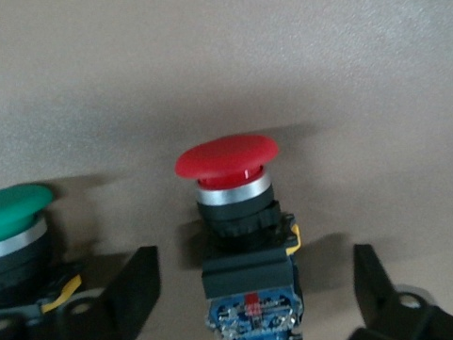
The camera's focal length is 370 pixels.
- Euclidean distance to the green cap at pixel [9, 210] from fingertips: 10 cm.
